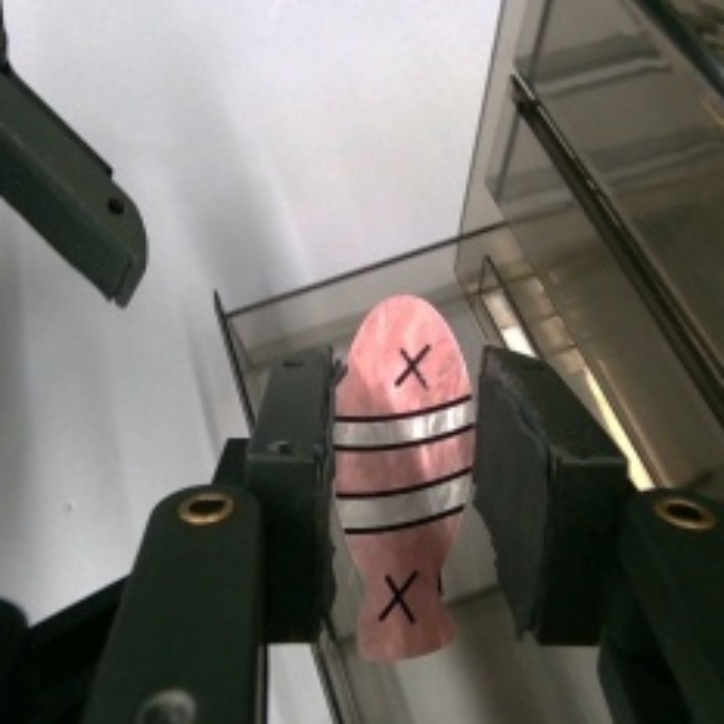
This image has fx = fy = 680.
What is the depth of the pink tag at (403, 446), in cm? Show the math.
Physical size ≈ 4.7 cm
Opposite edges: (403, 296), (403, 657)
Size in pixels = 657 - 296 = 361 px
Depth = focal length × physical size / size in pixels = 680 × 4.7 / 361 = 8.9 cm
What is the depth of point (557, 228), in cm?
13.2
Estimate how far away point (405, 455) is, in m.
0.09
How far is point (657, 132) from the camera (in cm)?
9.9
